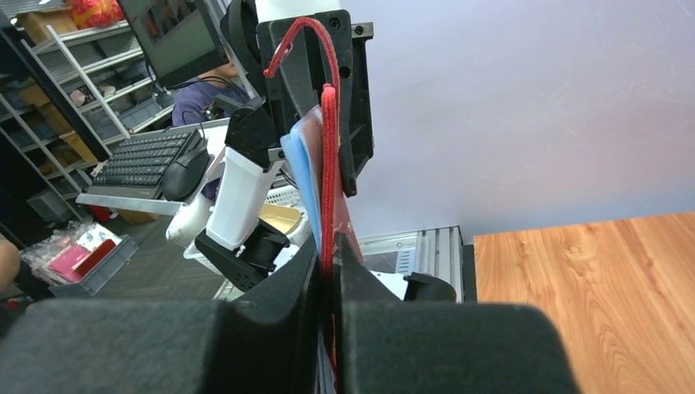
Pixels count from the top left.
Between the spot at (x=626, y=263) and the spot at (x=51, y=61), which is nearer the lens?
the spot at (x=626, y=263)
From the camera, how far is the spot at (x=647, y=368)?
428 mm
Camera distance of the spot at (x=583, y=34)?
519 mm
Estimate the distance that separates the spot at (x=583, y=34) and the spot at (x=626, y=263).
358 mm
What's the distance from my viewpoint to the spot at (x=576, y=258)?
590 mm
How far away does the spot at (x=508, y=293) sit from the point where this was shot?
583 mm
